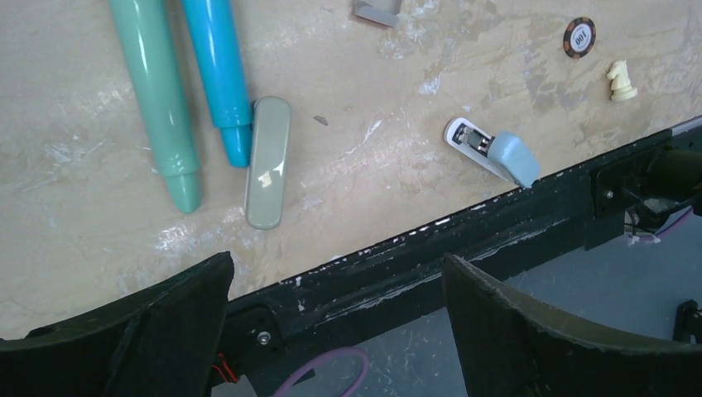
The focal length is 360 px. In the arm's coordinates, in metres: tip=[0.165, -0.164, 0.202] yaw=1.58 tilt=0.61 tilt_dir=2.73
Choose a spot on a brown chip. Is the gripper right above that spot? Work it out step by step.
Brown chip: pixel (579, 37)
Where the gripper would land: (286, 167)
Gap right in the image ≈ 0.307 m
Gap up in the image ≈ 0.126 m
Image right, in the arm's axes = (cos(yaw), sin(yaw)) = (cos(1.58), sin(1.58)) = (-0.009, 1.000)
Image up, in the arm's axes = (-sin(yaw), cos(yaw)) = (-1.000, -0.009)
Move = gap right × image right + gap up × image up = 0.307 × (-0.009, 1.000) + 0.126 × (-1.000, -0.009) = (-0.129, 0.306) m
Target = tip + move = (0.165, -0.164) + (-0.129, 0.306) = (0.036, 0.142) m
Length of the move = √((-0.129)² + 0.306²) = 0.332 m
Lined up (within 0.02 m)? 0.332 ≥ 0.02, so no
